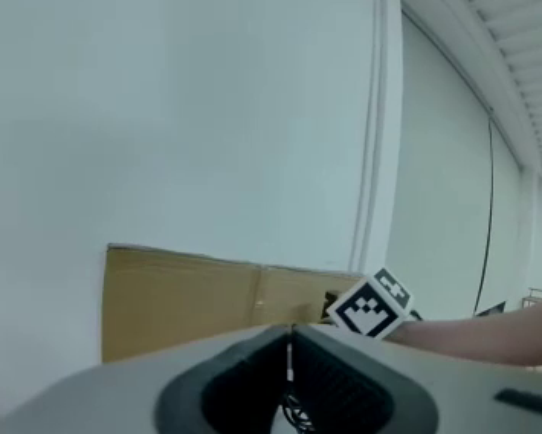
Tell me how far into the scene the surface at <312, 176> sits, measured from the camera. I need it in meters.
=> 0.554
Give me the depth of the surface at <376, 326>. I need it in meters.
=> 0.220
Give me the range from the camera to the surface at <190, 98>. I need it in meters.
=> 0.430
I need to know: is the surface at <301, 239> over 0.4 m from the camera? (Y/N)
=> Y
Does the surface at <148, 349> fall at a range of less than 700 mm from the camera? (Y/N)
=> Y
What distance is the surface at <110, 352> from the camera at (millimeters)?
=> 366
